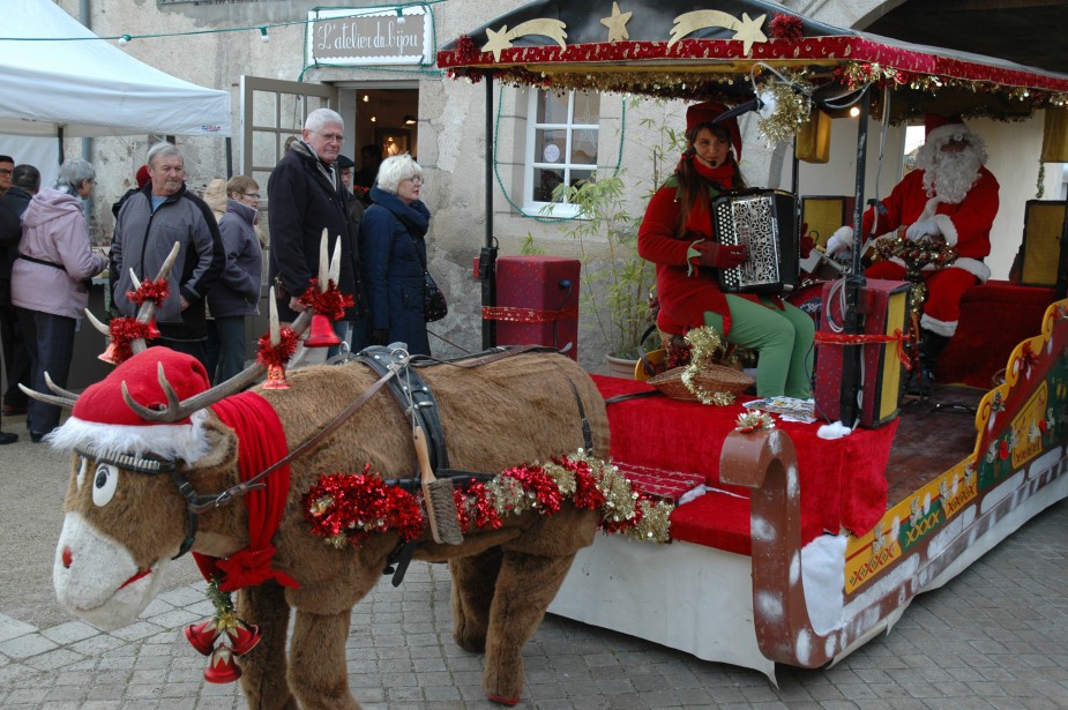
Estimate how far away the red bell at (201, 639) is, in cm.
307.2
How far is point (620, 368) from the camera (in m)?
7.902
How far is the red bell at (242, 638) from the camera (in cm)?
306.1
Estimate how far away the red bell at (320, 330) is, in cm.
315.6
